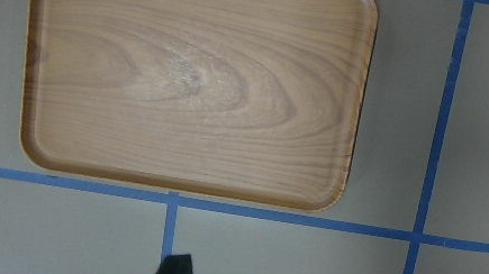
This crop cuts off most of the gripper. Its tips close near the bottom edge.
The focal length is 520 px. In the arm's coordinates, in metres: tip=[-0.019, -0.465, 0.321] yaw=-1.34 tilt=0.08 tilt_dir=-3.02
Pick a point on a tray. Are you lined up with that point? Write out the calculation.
Tray: at (190, 72)
Spot straight below the gripper: (324, 75)
Error right in the picture ≈ -0.124 m
Error up in the picture ≈ 0.005 m
Picture right, in the arm's axes = (cos(yaw), sin(yaw)) = (cos(-1.34), sin(-1.34)) = (0.229, -0.973)
Picture up, in the arm's axes = (-sin(yaw), cos(yaw)) = (0.973, 0.229)
Move = error right · picture right + error up · picture up = -0.124 · (0.229, -0.973) + 0.005 · (0.973, 0.229) = (-0.024, 0.122) m
New position = tip + move = (-0.019, -0.465) + (-0.024, 0.122) = (-0.043, -0.343) m
Length of the move = √((-0.024)² + 0.122²) = 0.124 m
Lined up (within 0.02 m)? 0.124 ≥ 0.02, so no
